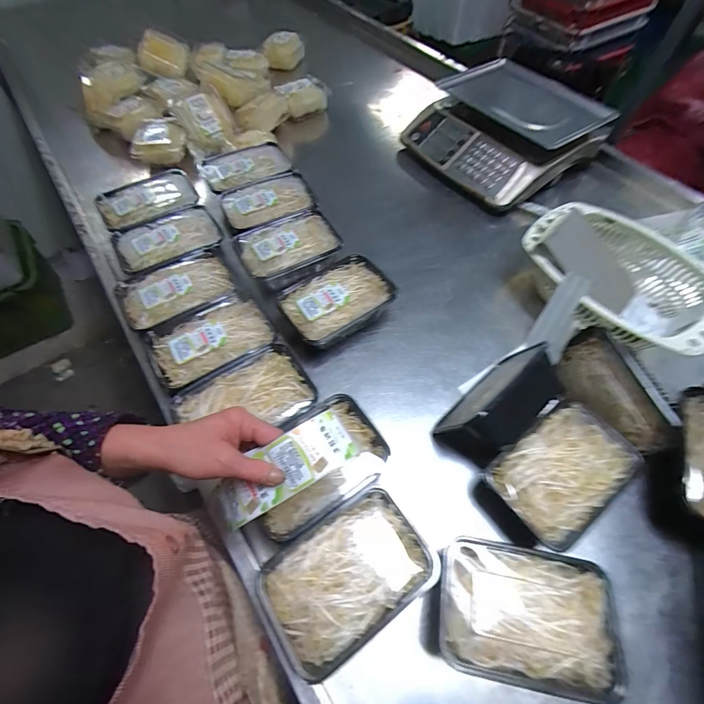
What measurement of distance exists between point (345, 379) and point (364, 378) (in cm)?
3.1

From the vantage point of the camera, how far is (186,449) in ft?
1.07

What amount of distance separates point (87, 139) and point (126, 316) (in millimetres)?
642

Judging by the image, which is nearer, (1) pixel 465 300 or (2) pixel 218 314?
(2) pixel 218 314

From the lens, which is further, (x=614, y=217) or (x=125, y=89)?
(x=125, y=89)

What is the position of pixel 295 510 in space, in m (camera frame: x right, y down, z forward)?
(-0.068, 0.191, 0.445)

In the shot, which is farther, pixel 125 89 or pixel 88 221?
pixel 125 89

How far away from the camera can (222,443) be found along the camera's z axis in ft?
1.11

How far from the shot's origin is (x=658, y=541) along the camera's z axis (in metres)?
0.47

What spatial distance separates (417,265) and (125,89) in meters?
0.87

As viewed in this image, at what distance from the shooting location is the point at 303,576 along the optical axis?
40.3 cm

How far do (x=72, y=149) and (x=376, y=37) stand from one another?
1007 mm

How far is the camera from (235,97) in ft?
2.83

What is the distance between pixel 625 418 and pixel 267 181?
2.382 ft

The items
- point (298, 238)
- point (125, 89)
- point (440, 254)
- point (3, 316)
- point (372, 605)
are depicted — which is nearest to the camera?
point (372, 605)

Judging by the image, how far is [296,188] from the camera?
73.7cm

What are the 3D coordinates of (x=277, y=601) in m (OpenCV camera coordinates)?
(-0.080, 0.266, 0.396)

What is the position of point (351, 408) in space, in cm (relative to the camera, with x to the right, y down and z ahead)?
(0.0, 7.9, 51.5)

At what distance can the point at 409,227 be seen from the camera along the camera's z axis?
2.572 ft

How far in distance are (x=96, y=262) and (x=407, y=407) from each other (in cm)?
60.3

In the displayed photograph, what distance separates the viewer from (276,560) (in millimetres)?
413

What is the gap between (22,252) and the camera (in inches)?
51.08

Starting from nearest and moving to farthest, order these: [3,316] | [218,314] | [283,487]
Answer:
1. [283,487]
2. [218,314]
3. [3,316]
